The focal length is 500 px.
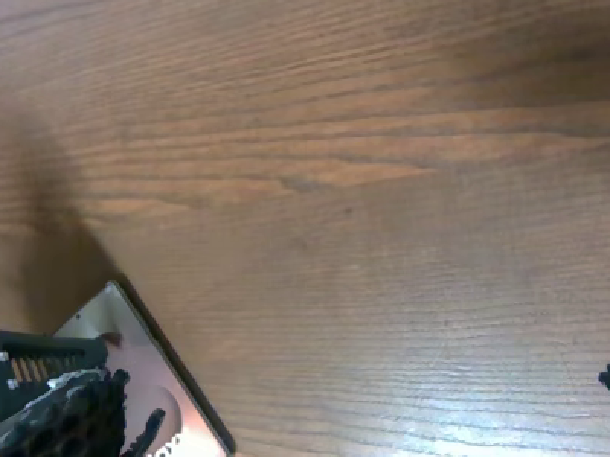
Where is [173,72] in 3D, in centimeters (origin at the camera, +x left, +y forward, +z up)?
(10.3, 39.9, 12.4)

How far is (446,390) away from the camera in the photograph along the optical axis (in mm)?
278

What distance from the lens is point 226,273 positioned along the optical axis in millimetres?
357

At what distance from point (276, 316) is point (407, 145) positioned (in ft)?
0.462

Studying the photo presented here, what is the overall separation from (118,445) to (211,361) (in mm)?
264

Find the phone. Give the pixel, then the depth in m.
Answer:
(136,346), 0.379 m

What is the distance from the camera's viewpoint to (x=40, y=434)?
0.076 m

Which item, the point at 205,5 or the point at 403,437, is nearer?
the point at 403,437

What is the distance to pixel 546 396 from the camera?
0.830 feet

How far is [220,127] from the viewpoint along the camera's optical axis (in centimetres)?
37.2

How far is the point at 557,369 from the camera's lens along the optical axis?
9.91 inches

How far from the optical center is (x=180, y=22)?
0.401 meters

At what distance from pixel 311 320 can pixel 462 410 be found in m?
0.106

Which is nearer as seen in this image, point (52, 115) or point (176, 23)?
point (176, 23)

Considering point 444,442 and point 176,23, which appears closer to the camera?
point 444,442

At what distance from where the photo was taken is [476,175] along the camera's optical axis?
0.281m

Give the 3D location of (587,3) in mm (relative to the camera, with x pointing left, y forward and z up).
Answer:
(-159, 261, 127)

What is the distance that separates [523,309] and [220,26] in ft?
0.972
